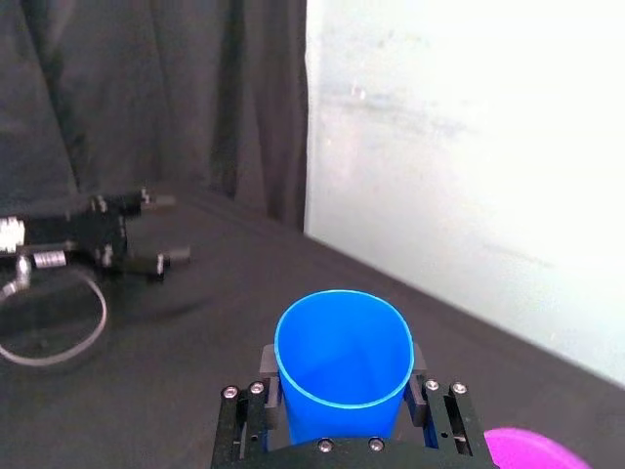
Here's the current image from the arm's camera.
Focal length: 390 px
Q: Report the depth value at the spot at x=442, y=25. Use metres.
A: 0.638 metres
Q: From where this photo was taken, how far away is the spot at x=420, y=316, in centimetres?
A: 43.0 centimetres
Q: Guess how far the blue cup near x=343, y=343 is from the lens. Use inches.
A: 7.3 inches
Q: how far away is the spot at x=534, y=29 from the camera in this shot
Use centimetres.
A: 55.4 centimetres
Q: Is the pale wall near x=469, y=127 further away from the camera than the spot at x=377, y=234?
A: no
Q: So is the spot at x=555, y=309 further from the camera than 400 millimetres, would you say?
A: yes
